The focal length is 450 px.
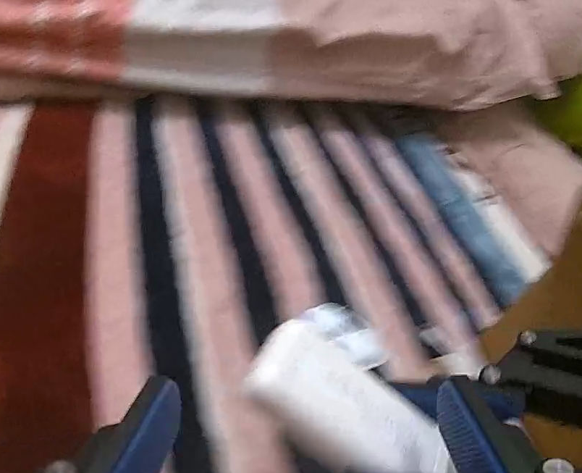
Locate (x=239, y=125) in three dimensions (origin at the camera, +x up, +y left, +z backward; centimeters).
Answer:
(12.5, 5.8, -48.7)

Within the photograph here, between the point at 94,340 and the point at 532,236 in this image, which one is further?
the point at 532,236

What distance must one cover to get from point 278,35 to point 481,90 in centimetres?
31.9

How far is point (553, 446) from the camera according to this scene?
10.88 inches

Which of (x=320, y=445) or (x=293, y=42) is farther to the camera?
(x=293, y=42)

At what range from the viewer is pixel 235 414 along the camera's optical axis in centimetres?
24.3

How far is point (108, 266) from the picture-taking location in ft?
0.926

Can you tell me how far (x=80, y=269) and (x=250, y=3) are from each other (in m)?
0.333

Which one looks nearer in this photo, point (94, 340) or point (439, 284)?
point (94, 340)

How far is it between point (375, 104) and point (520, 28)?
0.267 metres

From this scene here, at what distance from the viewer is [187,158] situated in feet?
1.332

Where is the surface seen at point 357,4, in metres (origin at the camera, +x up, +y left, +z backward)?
(0.290, -0.079, -0.497)

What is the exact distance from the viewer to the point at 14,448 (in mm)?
174

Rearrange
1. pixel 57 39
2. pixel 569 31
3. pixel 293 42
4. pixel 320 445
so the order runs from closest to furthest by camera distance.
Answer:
pixel 320 445 → pixel 57 39 → pixel 293 42 → pixel 569 31

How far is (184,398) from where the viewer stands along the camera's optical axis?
0.238 metres

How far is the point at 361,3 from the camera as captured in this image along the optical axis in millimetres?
499

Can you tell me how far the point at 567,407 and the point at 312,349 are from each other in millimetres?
108

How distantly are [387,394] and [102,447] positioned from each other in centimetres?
11.6

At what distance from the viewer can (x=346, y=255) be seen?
0.387 m

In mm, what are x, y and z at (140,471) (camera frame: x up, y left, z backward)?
(-51, 34, -84)

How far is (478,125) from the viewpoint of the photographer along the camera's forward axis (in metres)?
0.649

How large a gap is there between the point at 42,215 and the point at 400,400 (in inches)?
10.62

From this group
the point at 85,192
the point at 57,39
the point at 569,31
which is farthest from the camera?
the point at 569,31
